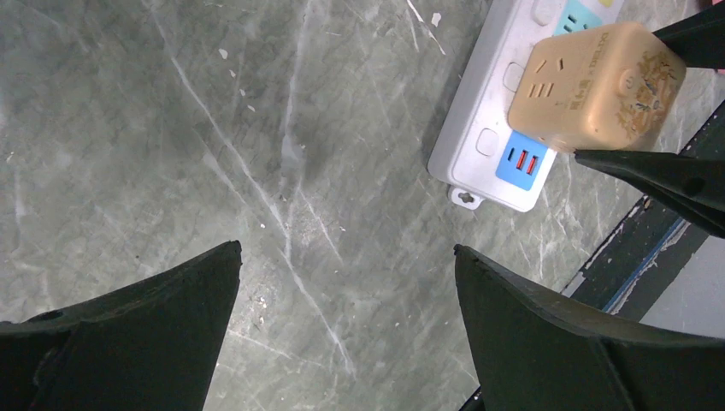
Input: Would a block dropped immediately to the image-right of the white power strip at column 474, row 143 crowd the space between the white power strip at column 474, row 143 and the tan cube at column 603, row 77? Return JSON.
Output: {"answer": "yes"}
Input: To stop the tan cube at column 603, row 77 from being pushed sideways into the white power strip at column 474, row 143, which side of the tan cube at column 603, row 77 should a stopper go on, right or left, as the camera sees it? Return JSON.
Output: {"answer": "left"}
